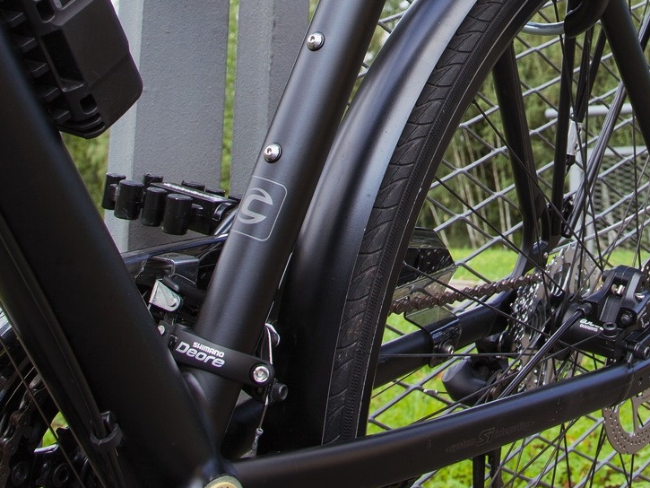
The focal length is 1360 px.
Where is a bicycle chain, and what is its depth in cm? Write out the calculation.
Location: (463, 292)
Edges: (391, 309), (543, 276)
Apparent size = sqrt((543 - 391)^2 + (309 - 276)^2) = 156 px
True size ≈ 11.3 cm
Distance = focal length * true size / apparent size = 1360 * 11.3 / 156 = 98.5 cm
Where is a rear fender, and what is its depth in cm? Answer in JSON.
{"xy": [365, 173], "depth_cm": 86.9}
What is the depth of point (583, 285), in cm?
108.2
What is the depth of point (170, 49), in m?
1.018
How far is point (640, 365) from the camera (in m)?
1.038
